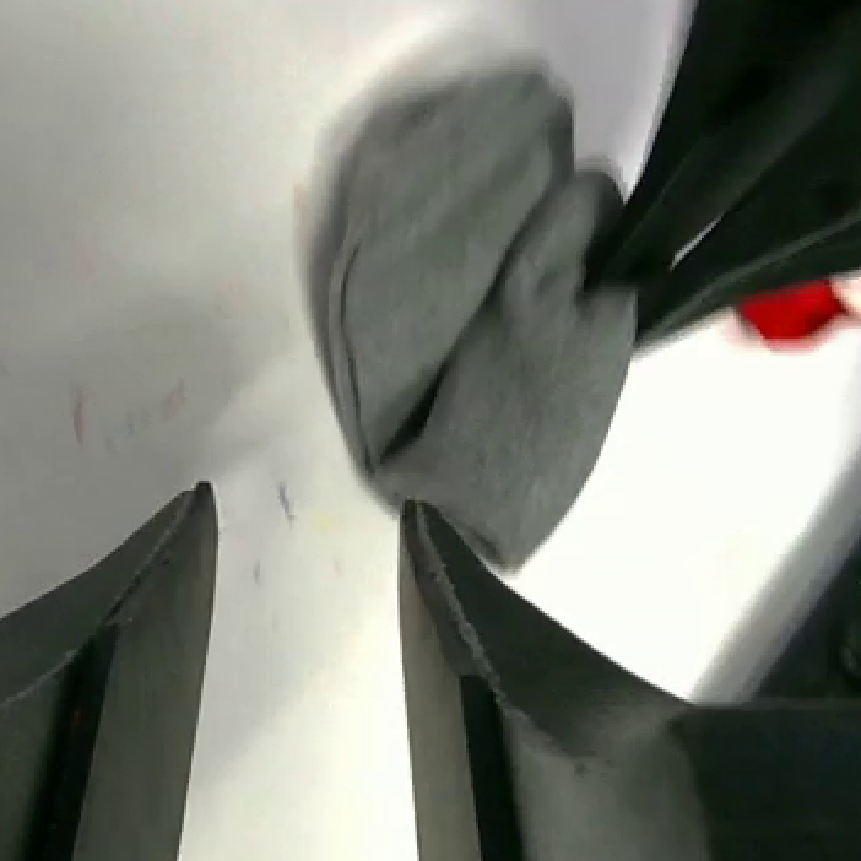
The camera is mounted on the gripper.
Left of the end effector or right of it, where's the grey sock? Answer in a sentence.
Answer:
In this image, the grey sock sits on the gripper's right.
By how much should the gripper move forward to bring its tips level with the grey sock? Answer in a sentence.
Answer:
The grey sock lies ahead of the gripper tips, along the gripper axis, by 0.055 m.
